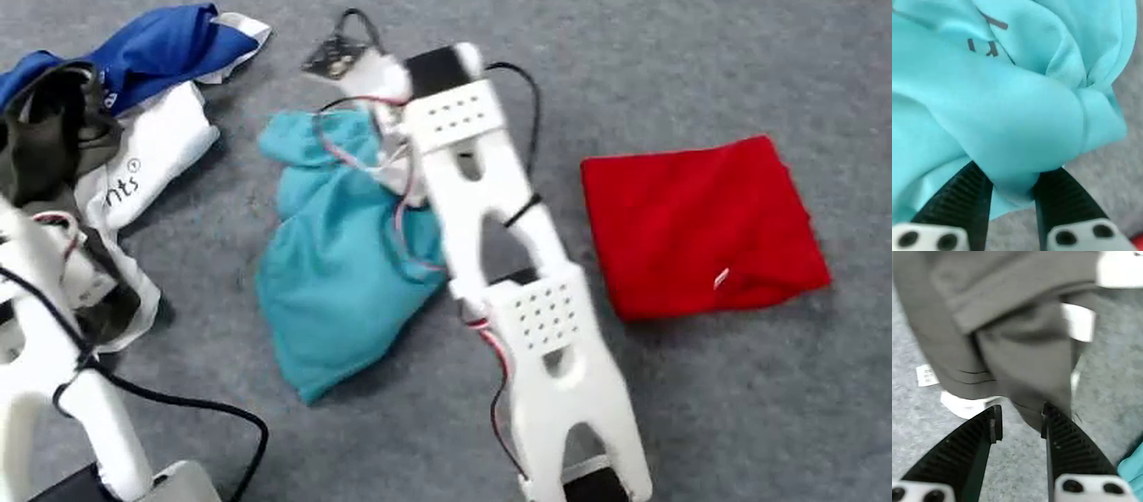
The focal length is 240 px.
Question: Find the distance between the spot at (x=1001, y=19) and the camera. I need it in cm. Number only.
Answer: 11.9

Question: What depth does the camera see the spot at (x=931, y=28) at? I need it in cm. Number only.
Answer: 12.6

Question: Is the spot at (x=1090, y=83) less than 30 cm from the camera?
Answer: yes

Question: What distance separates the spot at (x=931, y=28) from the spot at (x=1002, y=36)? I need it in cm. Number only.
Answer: 3.7

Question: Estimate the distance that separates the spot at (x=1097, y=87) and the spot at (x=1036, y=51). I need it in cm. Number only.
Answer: 3.8

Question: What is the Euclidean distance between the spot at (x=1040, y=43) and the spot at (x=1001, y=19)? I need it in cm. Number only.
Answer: 2.3

